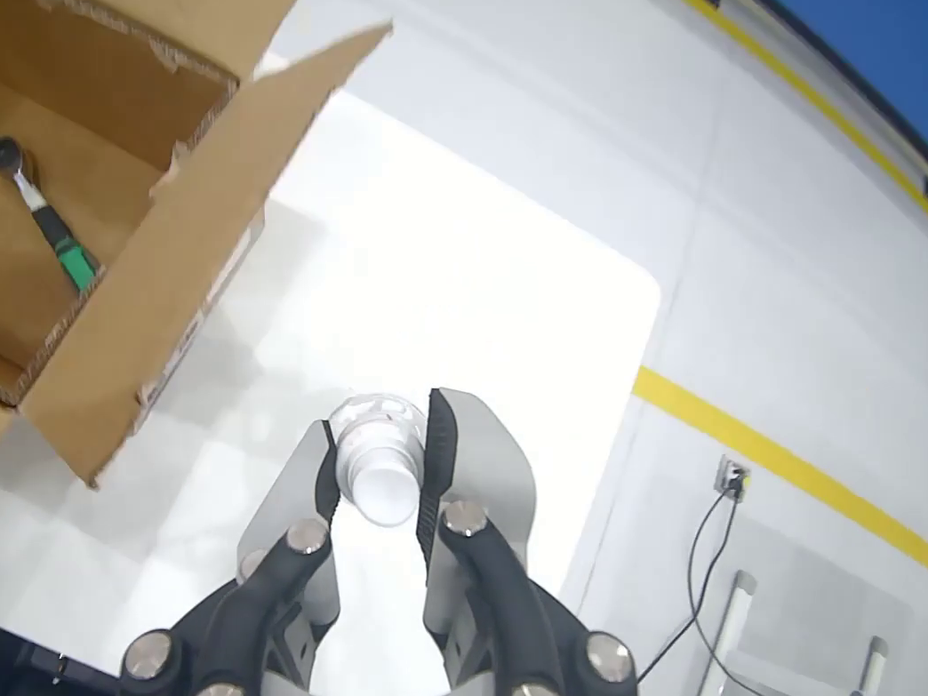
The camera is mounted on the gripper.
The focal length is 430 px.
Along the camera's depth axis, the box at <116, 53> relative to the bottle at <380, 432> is farther.
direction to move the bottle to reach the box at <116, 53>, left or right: left
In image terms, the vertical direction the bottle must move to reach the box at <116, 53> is up.
